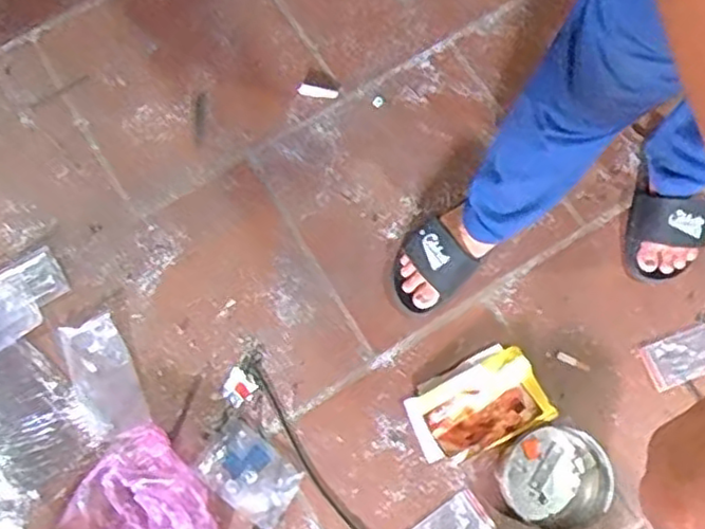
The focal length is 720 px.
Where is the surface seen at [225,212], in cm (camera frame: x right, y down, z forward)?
(-20.4, -8.4, 115.3)

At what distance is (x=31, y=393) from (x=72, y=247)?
0.23 meters

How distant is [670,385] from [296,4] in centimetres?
87.4

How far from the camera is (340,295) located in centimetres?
112.2

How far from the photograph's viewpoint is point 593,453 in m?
1.05

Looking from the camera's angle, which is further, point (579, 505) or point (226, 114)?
point (226, 114)

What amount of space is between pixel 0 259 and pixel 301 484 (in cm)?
58.9

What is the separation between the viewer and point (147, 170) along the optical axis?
3.836 ft

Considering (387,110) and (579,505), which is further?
(387,110)

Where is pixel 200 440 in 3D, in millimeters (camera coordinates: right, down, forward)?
(-228, 264, 1082)

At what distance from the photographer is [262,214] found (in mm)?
1150

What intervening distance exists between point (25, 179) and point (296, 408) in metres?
0.57

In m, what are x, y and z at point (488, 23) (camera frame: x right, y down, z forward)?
(0.237, -0.417, 1.235)

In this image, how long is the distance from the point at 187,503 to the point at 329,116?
2.101 feet

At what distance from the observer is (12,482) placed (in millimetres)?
1050

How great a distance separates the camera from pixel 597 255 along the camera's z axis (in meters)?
1.14

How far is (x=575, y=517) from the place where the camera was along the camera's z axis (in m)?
1.04

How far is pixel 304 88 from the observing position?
3.889 ft

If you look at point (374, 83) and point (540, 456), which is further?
point (374, 83)

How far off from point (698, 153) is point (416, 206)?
42.4 cm

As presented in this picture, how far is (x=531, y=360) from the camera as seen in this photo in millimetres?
1084
